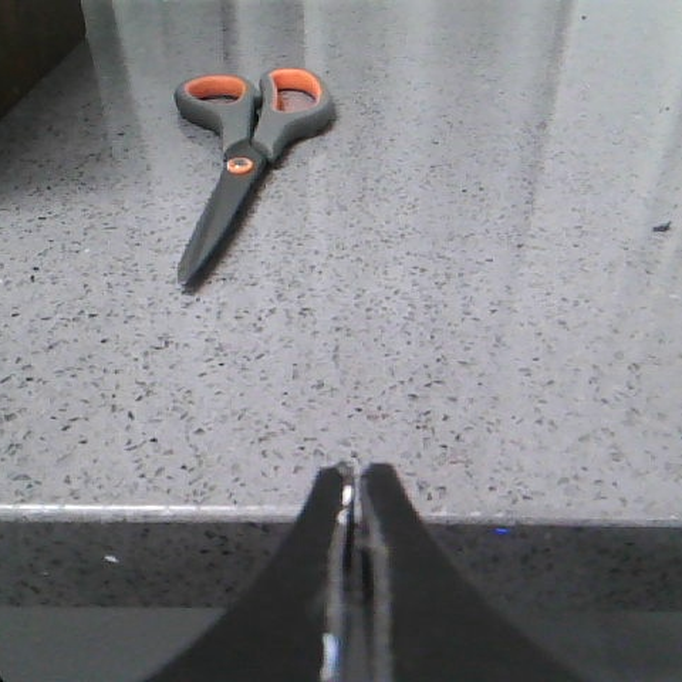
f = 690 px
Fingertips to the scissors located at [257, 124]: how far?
0.248 meters.

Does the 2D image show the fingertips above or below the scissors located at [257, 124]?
Below.

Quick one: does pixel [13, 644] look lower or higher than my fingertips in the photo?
Lower.

